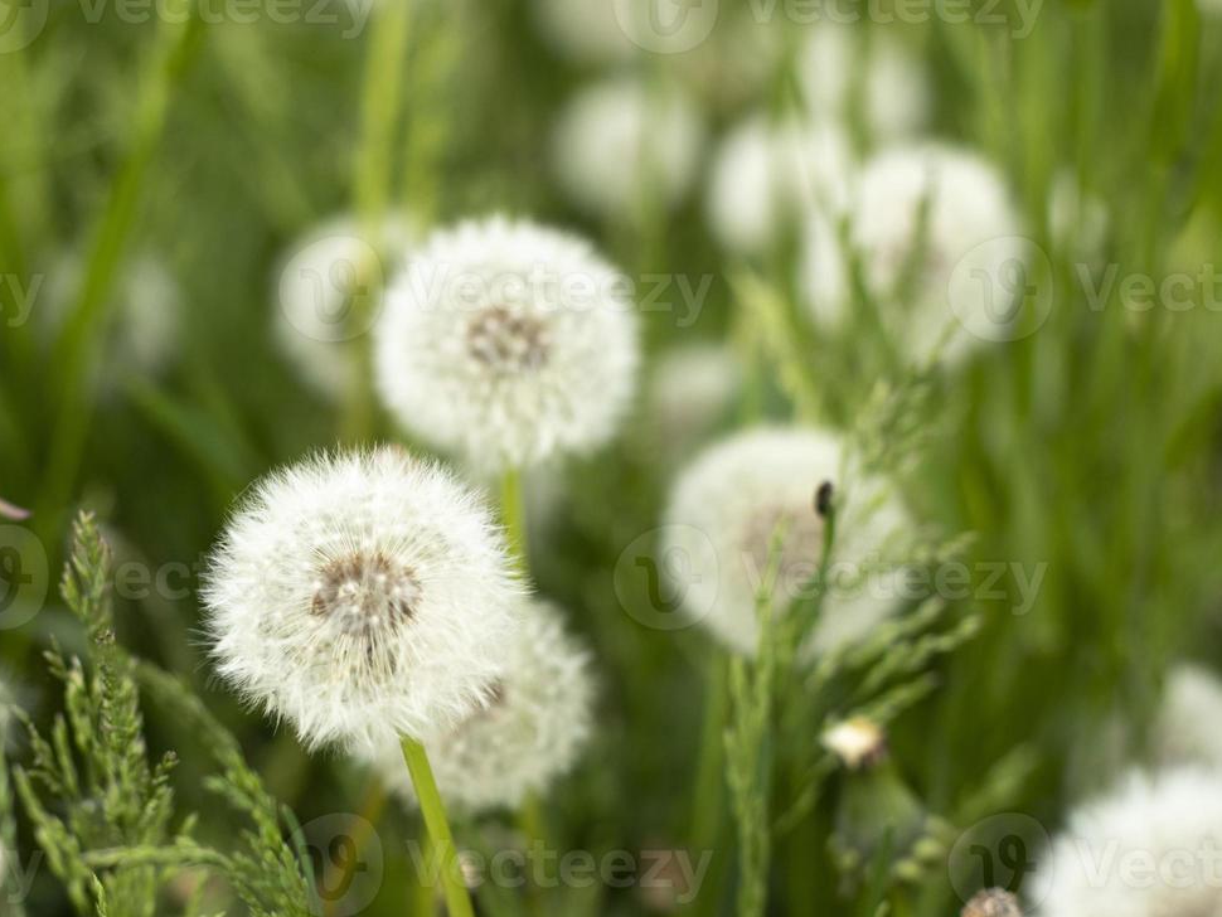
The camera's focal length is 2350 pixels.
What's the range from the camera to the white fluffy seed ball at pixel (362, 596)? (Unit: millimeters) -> 329 mm
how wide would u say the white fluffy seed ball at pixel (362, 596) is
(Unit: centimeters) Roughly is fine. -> 4 cm
